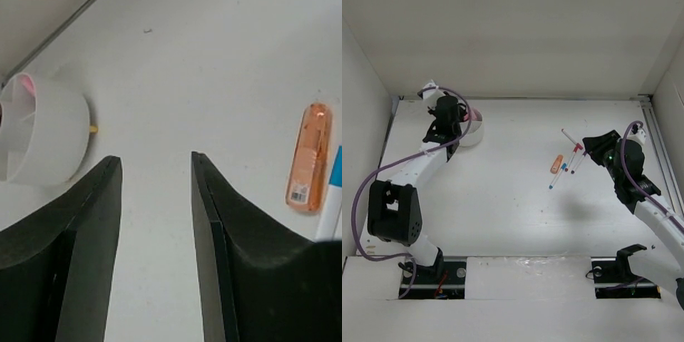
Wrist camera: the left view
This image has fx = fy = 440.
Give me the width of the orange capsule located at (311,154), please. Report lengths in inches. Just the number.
1.0

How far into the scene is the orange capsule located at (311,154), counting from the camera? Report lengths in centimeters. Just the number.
34.0

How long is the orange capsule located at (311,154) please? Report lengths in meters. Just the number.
0.086

